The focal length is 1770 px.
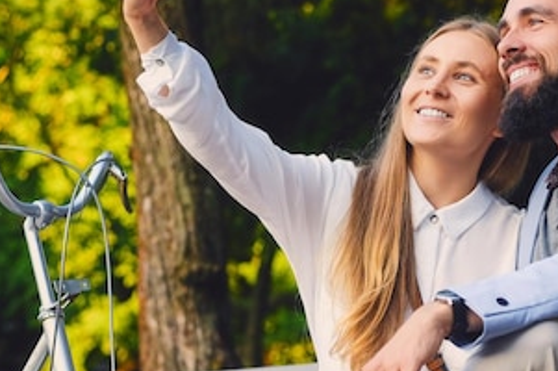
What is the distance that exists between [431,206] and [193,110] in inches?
22.7

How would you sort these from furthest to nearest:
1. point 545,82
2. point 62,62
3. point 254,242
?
point 62,62 > point 254,242 > point 545,82

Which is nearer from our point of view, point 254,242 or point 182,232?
point 182,232

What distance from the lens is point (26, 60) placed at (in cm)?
1882

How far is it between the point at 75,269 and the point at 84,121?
2.42 meters

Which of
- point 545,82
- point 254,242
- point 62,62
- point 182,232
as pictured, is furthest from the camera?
point 62,62

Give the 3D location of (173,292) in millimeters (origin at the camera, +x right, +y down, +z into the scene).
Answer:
(-428, 432, 7181)

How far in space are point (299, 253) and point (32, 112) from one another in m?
15.1

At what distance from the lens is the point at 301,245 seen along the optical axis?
403cm

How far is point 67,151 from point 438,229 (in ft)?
49.3

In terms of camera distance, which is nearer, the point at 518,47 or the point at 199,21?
the point at 518,47

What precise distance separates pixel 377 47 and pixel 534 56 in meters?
9.41

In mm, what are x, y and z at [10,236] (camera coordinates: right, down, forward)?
(-2693, 515, 17900)

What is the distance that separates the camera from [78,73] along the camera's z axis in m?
18.2

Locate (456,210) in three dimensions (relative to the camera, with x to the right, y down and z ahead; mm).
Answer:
(395, 55, 3915)

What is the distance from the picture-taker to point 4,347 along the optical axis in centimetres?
2036

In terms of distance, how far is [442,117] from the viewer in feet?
12.9

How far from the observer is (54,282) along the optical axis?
4.08 m

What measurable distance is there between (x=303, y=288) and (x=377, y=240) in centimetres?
25

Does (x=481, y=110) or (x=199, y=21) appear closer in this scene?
(x=481, y=110)

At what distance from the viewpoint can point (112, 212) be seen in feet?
54.0

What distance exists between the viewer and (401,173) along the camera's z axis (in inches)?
156

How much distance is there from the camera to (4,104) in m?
19.2
